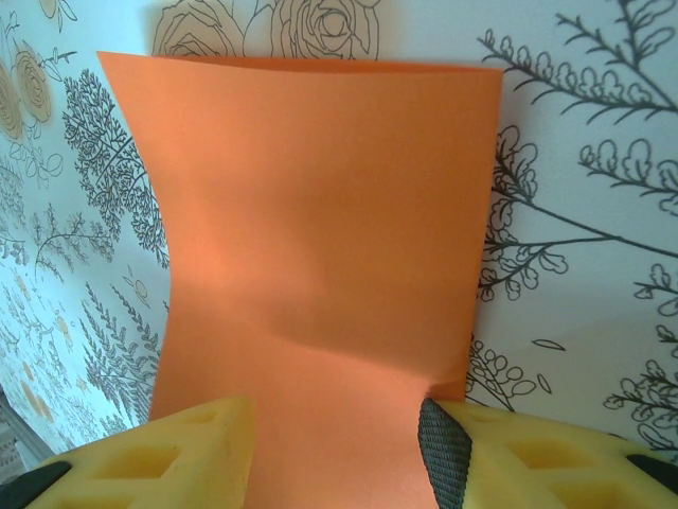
**Question:** does pixel <73, 303> sit closer to the lens than pixel <45, 47> does
**Answer:** no

**Question:** What's the additional depth of pixel <212, 255> compared with pixel <501, 462> (meters)? A rough figure will do.
**Answer:** 0.05 m

**Question:** Depth reading at pixel <49, 436> (meters)? A rough figure will do.
**Answer:** 0.41 m

**Question:** How far does the camera sit from pixel <516, 136> (meters)? A rough figure will do.
**Answer:** 0.06 m

**Question:** camera to pixel <244, 380> distance pls
Answer in meters. A rough figure will do.
**Answer:** 0.12 m

**Question:** Next, the distance between pixel <212, 255> and pixel <49, 436>. Answer in meters. A rough figure will do.
**Answer:** 0.43 m

